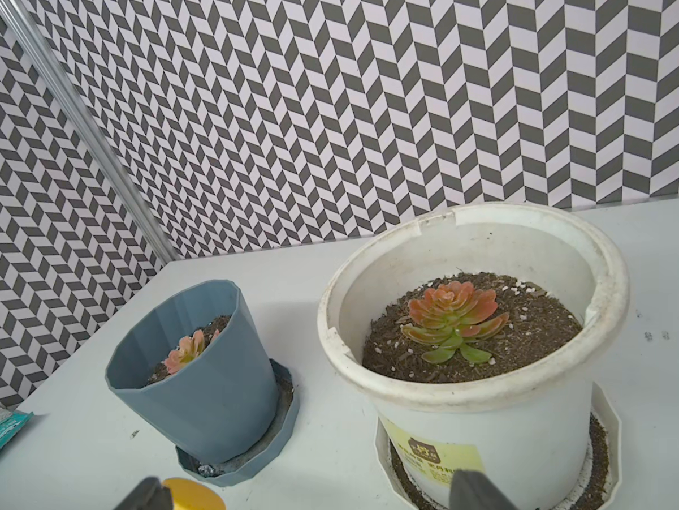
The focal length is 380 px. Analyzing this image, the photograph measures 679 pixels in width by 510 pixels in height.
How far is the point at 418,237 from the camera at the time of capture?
303 mm

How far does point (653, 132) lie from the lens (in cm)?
44.5

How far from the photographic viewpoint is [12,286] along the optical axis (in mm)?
612

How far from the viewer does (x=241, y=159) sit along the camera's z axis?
25.12 inches

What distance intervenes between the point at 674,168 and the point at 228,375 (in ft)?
1.630

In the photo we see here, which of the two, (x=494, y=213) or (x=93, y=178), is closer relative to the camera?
(x=494, y=213)

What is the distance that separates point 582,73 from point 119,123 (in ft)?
2.375

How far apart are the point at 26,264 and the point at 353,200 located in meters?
0.619

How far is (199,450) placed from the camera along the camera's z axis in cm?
31.7

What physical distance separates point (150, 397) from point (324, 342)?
0.509 feet

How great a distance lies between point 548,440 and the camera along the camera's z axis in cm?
20.4

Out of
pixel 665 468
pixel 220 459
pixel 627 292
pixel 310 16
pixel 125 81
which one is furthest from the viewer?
pixel 125 81

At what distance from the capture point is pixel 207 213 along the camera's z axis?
2.423ft

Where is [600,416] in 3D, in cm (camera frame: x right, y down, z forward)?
(18.0, 10.7, 29.6)

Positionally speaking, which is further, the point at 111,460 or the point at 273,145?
the point at 273,145

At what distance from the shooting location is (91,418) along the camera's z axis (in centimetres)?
46.2

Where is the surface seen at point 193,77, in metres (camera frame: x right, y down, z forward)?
(-0.233, -0.263, 0.582)

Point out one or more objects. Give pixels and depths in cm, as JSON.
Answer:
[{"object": "saucer", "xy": [599, 478], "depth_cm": 26.0}, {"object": "red-green succulent", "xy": [453, 316], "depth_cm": 25.6}]
